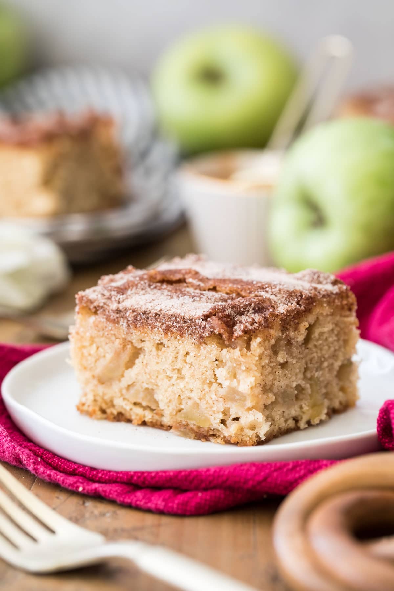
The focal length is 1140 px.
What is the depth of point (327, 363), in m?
0.352
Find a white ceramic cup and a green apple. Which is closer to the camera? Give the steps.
White ceramic cup: pixel (229, 203), depth ≈ 50.1 cm
Green apple: pixel (223, 88), depth ≈ 65.7 cm
Depths: 50.1 < 65.7
Answer: white ceramic cup
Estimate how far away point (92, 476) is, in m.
0.325
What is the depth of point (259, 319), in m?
0.330
